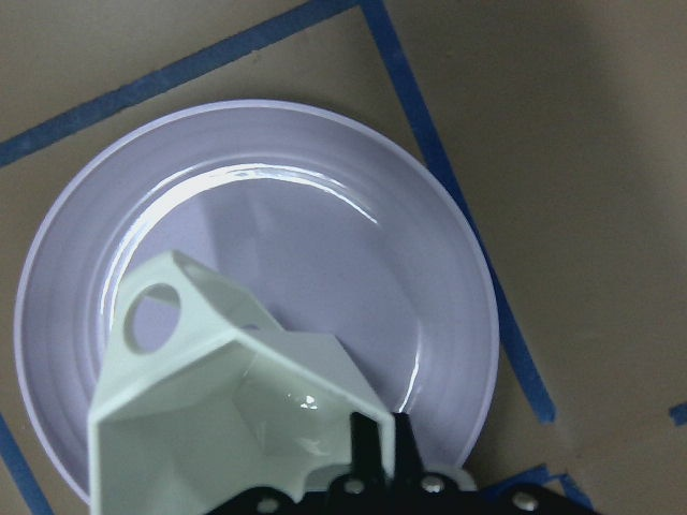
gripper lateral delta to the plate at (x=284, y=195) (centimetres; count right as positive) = -3.9
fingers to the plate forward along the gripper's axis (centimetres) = 6.5
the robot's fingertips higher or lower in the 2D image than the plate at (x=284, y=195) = lower
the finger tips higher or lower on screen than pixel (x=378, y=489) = higher
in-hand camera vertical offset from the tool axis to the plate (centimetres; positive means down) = -7.9
